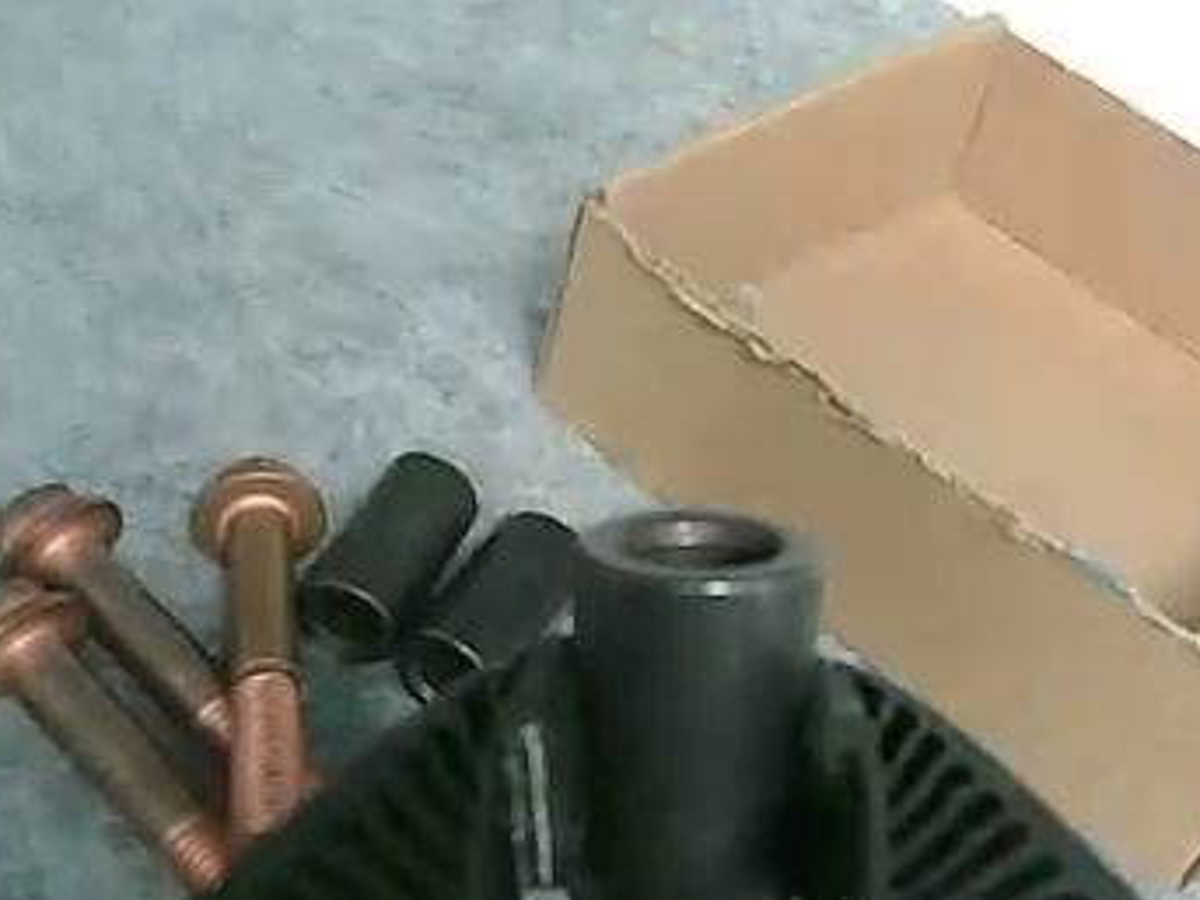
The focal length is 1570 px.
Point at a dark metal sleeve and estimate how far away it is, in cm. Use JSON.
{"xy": [690, 604], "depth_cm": 11.0}
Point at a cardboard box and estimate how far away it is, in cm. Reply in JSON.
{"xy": [1128, 446], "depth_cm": 35.4}
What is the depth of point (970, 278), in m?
0.39
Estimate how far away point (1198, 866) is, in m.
0.26
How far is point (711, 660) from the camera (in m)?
0.11
